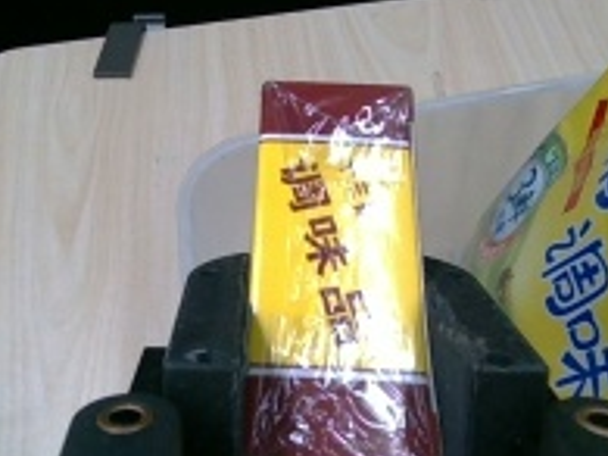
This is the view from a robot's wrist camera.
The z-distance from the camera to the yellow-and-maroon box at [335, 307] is 3.5 inches.
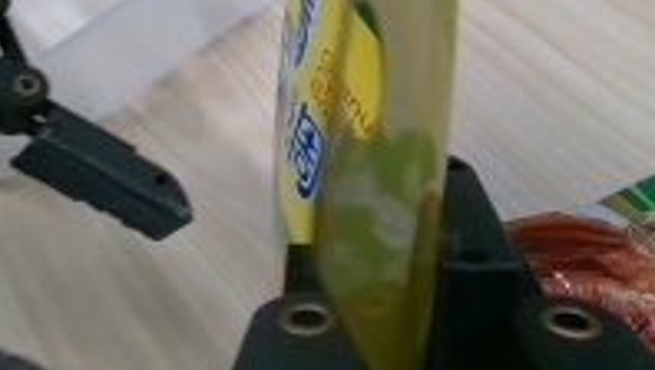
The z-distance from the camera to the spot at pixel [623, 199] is 9.4 inches.
